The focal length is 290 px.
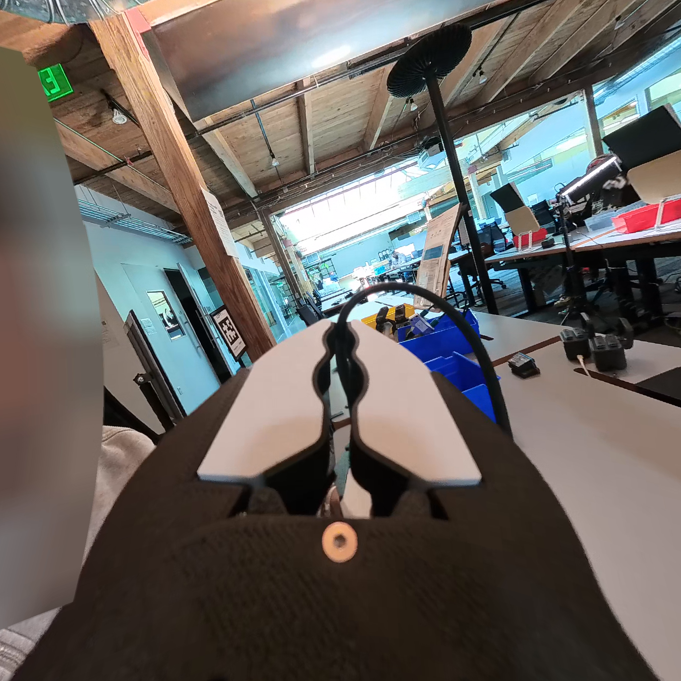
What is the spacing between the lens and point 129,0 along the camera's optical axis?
4.510 ft

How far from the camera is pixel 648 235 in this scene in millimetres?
1545

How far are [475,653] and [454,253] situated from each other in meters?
5.210

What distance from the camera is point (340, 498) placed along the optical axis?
0.561m

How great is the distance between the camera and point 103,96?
2745 mm

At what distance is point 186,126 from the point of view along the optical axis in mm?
3395

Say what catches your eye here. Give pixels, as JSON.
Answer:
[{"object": "cable", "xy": [469, 330]}]

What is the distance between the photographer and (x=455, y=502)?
0.061 m

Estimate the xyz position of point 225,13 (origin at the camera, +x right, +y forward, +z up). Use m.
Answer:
(-0.695, 1.768, 1.961)

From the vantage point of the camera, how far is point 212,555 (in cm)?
4.8

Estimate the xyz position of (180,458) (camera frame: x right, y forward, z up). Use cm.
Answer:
(-3.7, 6.8, -2.7)

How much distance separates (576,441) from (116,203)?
5.862m

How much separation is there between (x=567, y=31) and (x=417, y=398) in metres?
7.638

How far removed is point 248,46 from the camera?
1.807 metres

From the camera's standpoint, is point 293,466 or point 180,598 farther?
point 293,466

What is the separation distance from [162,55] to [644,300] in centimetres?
352.8

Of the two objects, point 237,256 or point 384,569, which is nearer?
point 384,569

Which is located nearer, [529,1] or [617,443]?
[617,443]
